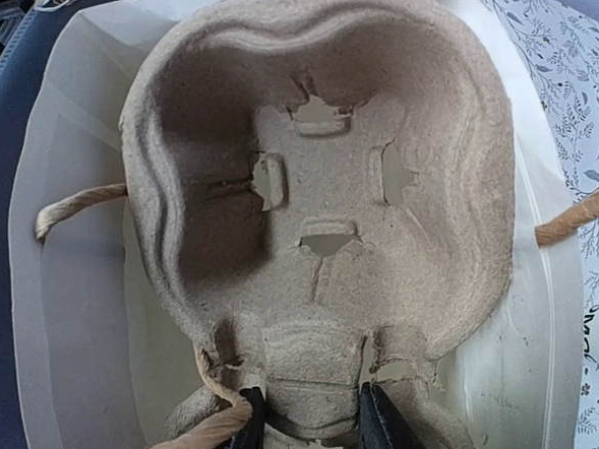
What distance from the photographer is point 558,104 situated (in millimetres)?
354

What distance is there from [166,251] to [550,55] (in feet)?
1.808

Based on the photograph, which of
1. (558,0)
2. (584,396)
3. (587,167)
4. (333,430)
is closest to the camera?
(333,430)

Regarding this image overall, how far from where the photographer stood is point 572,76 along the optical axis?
1.193 ft

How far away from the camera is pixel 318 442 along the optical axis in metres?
0.091

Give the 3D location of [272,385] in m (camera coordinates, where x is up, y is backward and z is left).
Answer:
(-0.048, -0.095, 0.008)

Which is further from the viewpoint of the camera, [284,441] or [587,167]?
[587,167]

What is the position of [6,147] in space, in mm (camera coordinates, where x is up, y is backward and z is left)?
(112, -373, 429)

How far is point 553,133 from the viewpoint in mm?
346

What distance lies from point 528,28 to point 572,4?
0.662 feet

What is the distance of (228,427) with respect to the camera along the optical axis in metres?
0.069

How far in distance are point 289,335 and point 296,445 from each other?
0.117ft

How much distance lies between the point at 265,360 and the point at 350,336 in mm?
26

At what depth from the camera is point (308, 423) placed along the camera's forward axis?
0.300 feet

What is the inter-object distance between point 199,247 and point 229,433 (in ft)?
0.214

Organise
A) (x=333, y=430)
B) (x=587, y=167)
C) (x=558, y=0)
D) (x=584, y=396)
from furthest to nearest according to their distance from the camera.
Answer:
(x=558, y=0) → (x=587, y=167) → (x=584, y=396) → (x=333, y=430)

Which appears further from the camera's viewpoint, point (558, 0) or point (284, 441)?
point (558, 0)

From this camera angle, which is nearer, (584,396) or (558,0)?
(584,396)

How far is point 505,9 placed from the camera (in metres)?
0.390

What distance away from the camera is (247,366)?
0.329ft

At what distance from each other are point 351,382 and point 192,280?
60mm

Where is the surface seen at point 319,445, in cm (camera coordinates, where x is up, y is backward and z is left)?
(-6.7, -9.1, -0.6)

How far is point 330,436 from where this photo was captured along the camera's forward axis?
90mm
